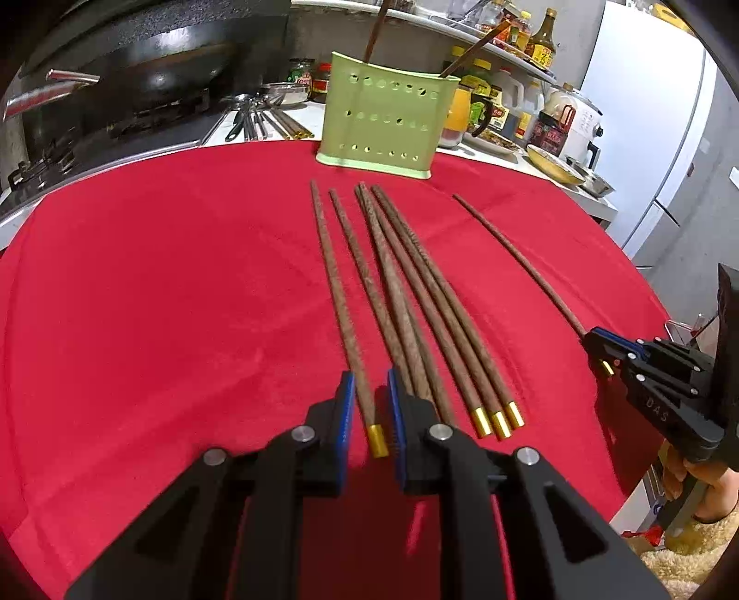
What depth would a depth sensor at the camera report for the green holder at 383,124? Answer in a sentence. -> Along the camera's viewing axis, the green holder at 383,124 is 10.3 inches out.
Tell me the distance from the viewpoint to the red cloth at 161,300. Answer in a sentence. -> The camera depth at the red cloth at 161,300 is 5.7 inches.
Camera distance of the spot at 449,409? Answer in a sentence. -> The spot at 449,409 appears at a camera distance of 5.3 inches.
What's the depth of the spot at 358,362 in this frame? Answer in a sentence. -> The spot at 358,362 has a depth from the camera of 5.8 inches.
How far does the spot at 190,317 lie from the point of view of this shot? Answer in a sentence. -> The spot at 190,317 sits 5.6 inches from the camera.
In three-dimensional space, how far apart are the green holder at 383,124 and the spot at 190,317? Answer in a sentence. -> From the green holder at 383,124 to the spot at 190,317 it is 10.5 inches.
